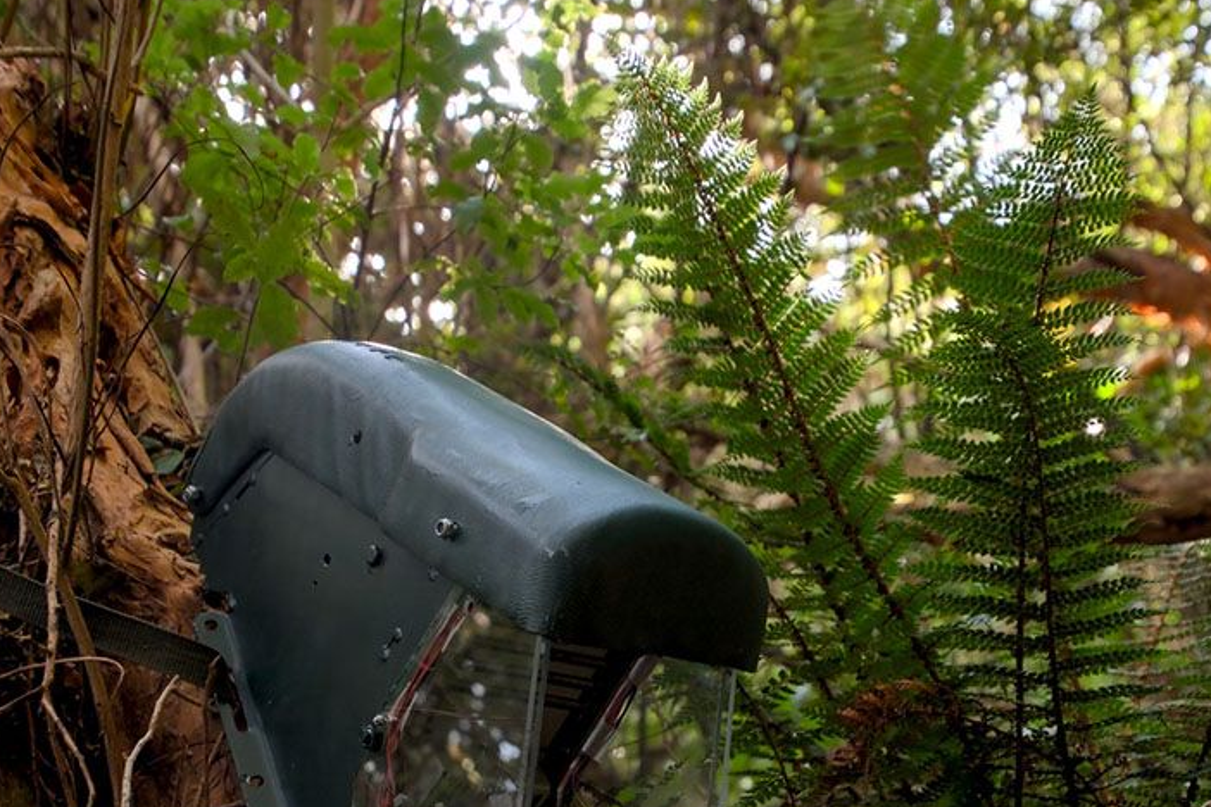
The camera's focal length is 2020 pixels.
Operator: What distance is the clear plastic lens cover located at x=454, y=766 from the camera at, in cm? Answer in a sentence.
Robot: From the lens, the clear plastic lens cover located at x=454, y=766 is about 112.0 cm away.
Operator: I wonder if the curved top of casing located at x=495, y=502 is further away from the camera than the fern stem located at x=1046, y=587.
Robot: no
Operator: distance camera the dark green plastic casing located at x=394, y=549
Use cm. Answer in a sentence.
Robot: In this image, the depth of the dark green plastic casing located at x=394, y=549 is roughly 114.5 cm.
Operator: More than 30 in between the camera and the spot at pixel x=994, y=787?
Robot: yes
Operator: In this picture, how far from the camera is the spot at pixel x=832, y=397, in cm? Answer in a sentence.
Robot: The spot at pixel x=832, y=397 lies at roughly 135.1 cm from the camera.
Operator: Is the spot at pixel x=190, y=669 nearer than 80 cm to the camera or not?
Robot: no
